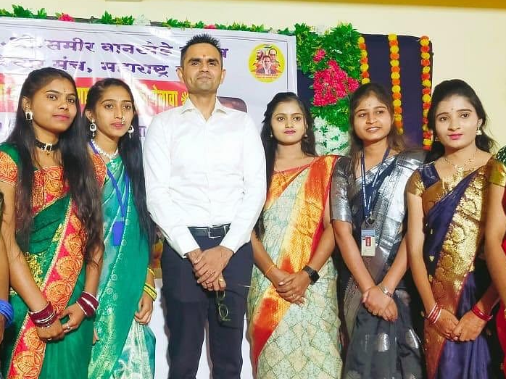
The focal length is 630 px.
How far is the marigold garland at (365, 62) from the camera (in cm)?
455.1
